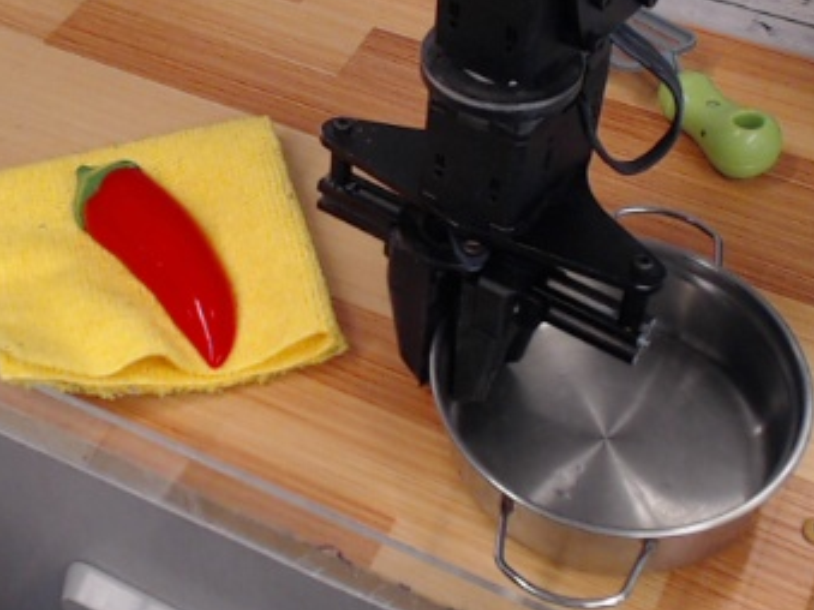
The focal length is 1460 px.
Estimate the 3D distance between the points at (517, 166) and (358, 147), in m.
0.057
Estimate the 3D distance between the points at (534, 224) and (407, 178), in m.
0.037
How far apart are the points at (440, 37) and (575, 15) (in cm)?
3.5
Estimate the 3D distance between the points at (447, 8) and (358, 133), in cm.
6.9
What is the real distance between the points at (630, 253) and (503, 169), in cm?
4.0
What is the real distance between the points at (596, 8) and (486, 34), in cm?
2.6
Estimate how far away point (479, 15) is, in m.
0.340
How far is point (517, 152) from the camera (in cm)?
35.5
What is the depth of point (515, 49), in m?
0.338
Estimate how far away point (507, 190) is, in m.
0.364
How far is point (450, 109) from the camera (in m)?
0.361
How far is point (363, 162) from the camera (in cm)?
39.6
